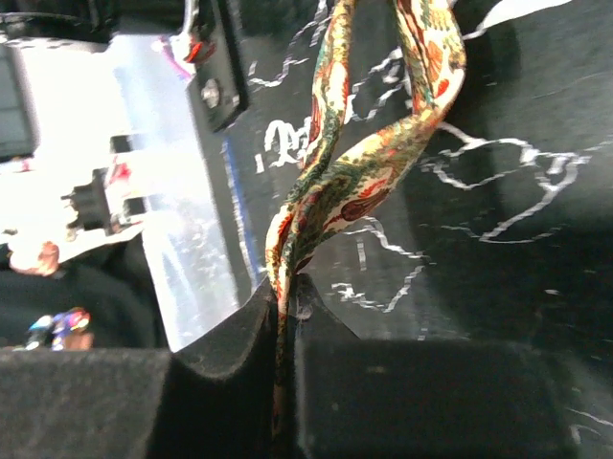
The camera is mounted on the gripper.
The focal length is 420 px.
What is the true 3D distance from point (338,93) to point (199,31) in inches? 8.6 inches
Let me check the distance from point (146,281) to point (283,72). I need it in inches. 35.2 inches
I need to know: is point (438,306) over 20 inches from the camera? no
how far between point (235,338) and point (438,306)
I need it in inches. 4.1 inches
